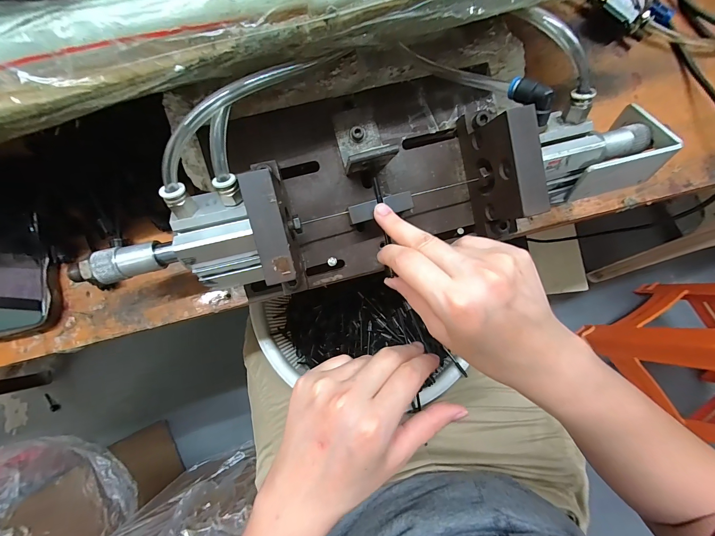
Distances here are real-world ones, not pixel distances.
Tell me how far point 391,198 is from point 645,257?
1.072m

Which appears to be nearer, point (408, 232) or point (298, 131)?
point (408, 232)

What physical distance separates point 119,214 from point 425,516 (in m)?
0.380

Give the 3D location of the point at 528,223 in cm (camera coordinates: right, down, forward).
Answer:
(16.8, -4.4, 30.1)

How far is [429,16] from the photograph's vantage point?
18.3 centimetres

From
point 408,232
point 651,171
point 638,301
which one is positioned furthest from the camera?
point 638,301

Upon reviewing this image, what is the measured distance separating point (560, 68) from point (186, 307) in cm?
45.8

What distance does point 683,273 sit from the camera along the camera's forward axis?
3.857ft

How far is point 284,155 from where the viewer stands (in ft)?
0.822

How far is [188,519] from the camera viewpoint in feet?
1.620

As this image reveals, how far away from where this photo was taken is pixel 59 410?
0.924m

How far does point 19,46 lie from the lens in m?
0.150

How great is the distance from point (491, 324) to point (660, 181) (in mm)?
304

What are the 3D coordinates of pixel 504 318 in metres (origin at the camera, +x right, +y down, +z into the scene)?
(0.082, 0.028, 0.170)

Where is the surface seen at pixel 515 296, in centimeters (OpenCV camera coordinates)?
(8.8, 1.6, 17.2)

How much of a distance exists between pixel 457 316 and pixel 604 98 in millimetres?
336

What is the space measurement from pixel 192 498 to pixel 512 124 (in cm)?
72.2

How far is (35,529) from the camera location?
498 mm

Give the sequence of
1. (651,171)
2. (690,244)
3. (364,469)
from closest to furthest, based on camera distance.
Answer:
(364,469), (651,171), (690,244)

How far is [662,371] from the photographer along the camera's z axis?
43.52 inches

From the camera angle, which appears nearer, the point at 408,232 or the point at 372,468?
the point at 372,468

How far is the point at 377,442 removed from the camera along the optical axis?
0.167 m

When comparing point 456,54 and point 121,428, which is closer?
point 456,54
